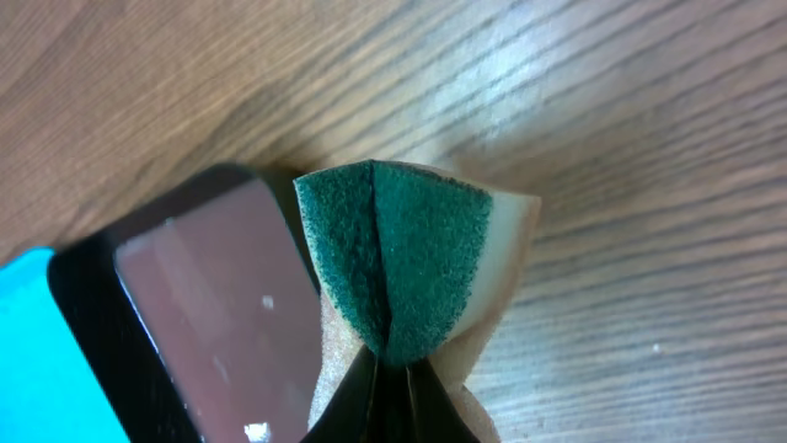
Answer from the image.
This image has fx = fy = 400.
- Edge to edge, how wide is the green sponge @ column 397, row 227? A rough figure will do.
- About 0.04 m
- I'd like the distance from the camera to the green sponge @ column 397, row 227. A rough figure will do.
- About 0.09 m
